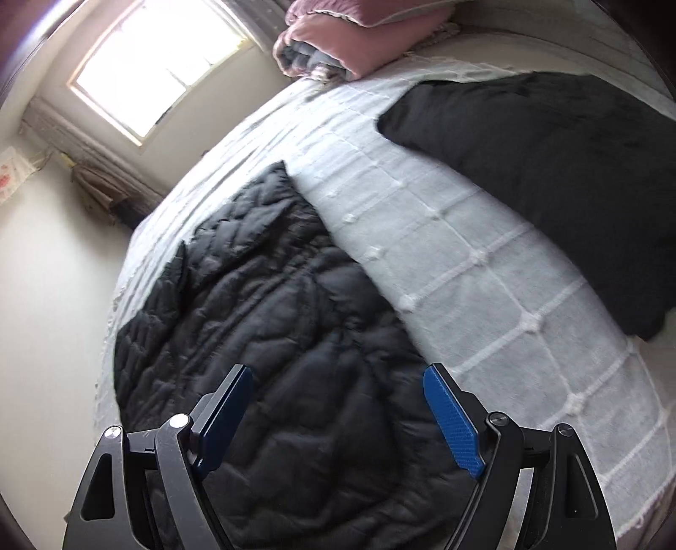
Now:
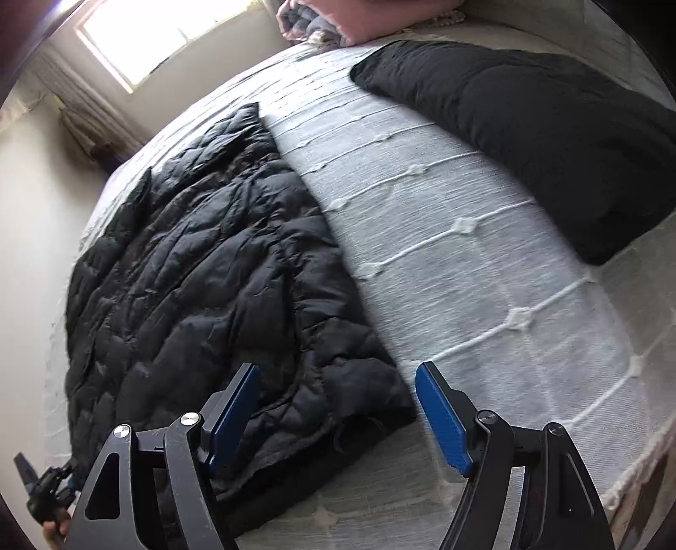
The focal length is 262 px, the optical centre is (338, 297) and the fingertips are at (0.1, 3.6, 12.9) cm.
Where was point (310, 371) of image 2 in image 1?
[417, 481]
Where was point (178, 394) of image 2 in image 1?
[285, 500]
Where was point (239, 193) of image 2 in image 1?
[306, 298]
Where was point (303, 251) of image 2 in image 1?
[395, 374]
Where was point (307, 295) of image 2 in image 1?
[405, 417]
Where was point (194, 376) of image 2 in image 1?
[303, 491]
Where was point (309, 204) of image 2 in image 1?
[383, 309]
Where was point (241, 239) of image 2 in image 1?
[325, 357]
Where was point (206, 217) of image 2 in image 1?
[275, 325]
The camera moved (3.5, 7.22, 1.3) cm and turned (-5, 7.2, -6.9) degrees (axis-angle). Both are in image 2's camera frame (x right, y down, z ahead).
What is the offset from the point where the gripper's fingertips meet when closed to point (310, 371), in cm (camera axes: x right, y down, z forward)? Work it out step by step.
Same point in image 1: (417, 481)
Lens distortion: too large to triangulate
Depth by eye ≈ 13.7 cm
Right of the camera = (x - centre x) × depth / focal length = (310 - 338) × 13.7 / 262 = -1.5 cm
Down from the camera = (y - centre y) × depth / focal length = (371 - 297) × 13.7 / 262 = 3.9 cm
From the fingertips = (right, down, depth) - fingertips = (-1.5, 3.9, 13.7) - (0.1, 3.6, 12.9) = (-1.6, 0.3, 0.8) cm
If I closed now, would that point be between the fingertips? maybe
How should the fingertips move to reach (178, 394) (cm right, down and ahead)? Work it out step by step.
Same point in image 1: (285, 500)
Lens distortion: too large to triangulate
Depth by eye ≈ 16.2 cm
Right of the camera ≈ -12.1 cm
Down from the camera ≈ 7.3 cm
From the fingertips = (right, down, depth) - fingertips = (-12.1, 7.3, 16.2) - (0.1, 3.6, 12.9) = (-12.2, 3.7, 3.3) cm
If I closed now, would that point be between the fingertips? no
